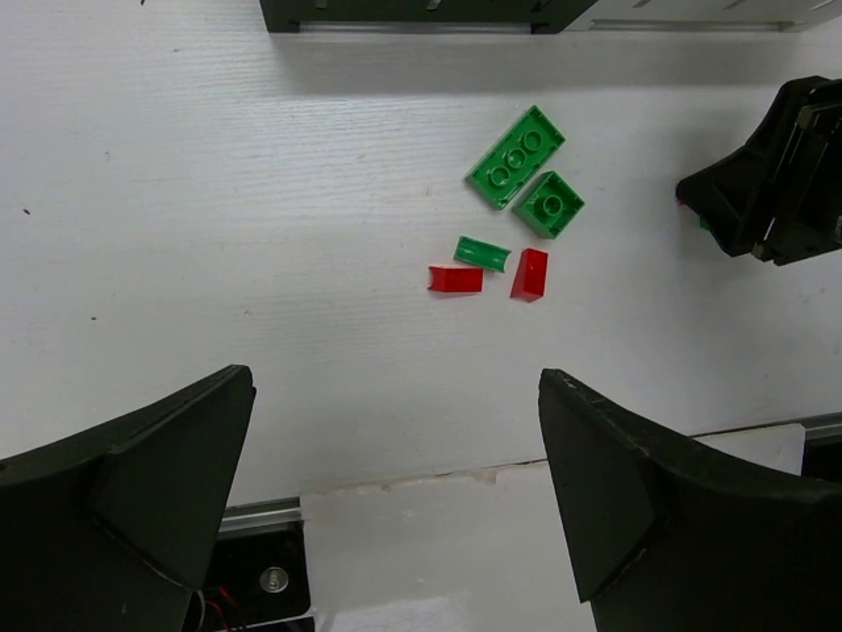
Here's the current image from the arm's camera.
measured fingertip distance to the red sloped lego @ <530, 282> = 22 centimeters
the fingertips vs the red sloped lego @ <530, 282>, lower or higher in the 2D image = lower
